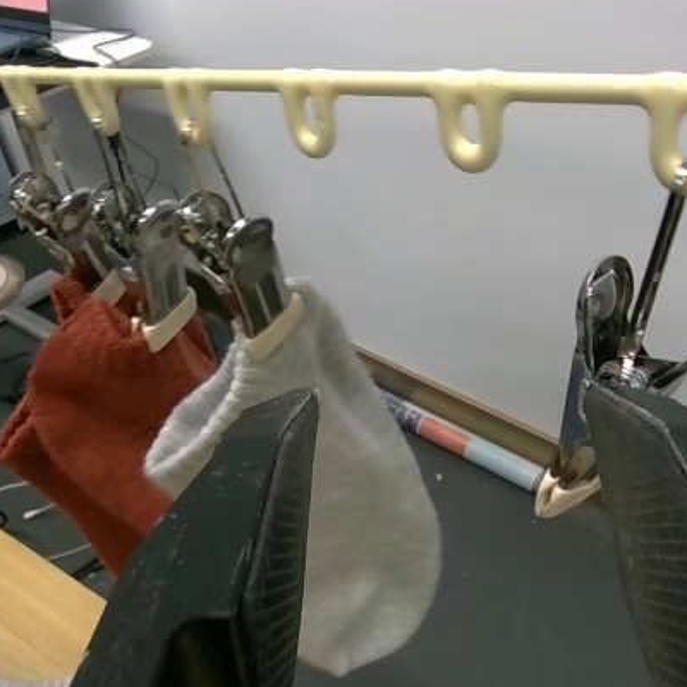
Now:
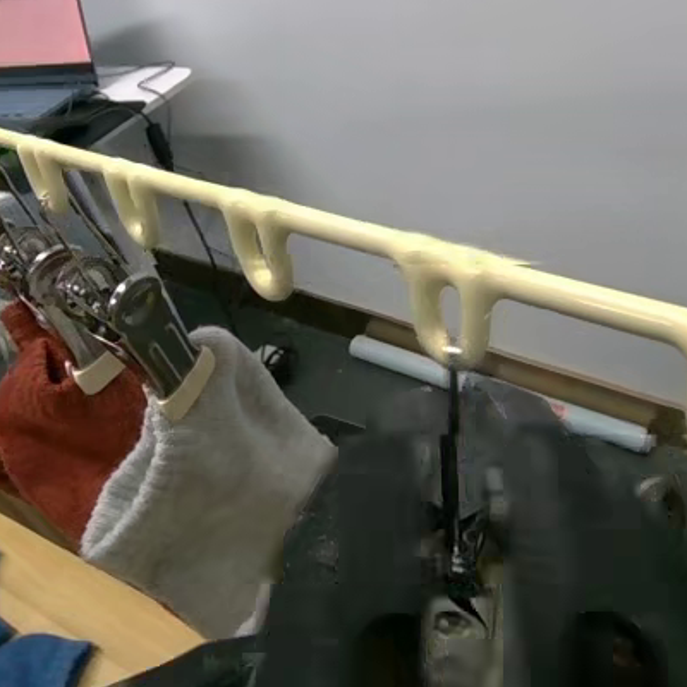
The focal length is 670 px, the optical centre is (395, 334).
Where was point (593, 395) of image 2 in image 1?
[497, 429]
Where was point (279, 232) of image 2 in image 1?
moved
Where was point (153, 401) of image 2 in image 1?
moved
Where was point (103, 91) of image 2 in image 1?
[55, 45]
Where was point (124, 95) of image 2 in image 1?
[77, 53]
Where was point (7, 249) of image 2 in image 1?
moved
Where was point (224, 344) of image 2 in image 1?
moved
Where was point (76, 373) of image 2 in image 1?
moved
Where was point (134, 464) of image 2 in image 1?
moved
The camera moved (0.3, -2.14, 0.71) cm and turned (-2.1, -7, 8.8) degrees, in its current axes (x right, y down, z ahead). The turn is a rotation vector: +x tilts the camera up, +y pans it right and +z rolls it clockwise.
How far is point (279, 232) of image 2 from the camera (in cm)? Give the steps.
Match in image 1: it moved, so can't triangulate
Depth by eye ≈ 11.3 cm
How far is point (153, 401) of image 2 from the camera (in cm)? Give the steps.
Match in image 1: it moved, so can't triangulate
Depth by eye ≈ 19.3 cm
